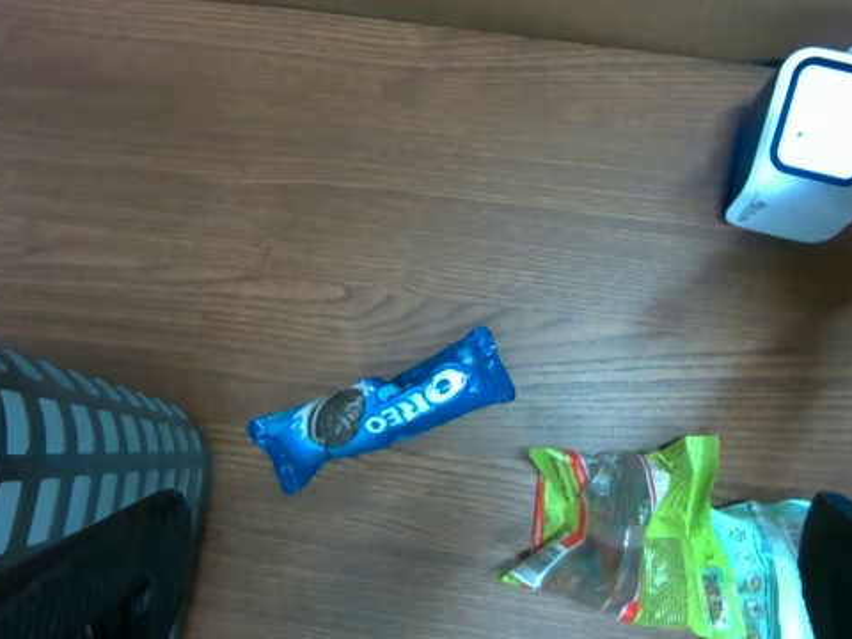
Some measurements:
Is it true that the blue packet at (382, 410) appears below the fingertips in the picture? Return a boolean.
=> False.
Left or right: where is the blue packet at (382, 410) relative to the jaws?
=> Left.
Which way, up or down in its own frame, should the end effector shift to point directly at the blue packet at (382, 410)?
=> Down.
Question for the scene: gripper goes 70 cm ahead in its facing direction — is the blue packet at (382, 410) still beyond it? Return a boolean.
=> False
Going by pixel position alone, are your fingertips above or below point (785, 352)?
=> Below.
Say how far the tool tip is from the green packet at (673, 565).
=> 36.3 cm.
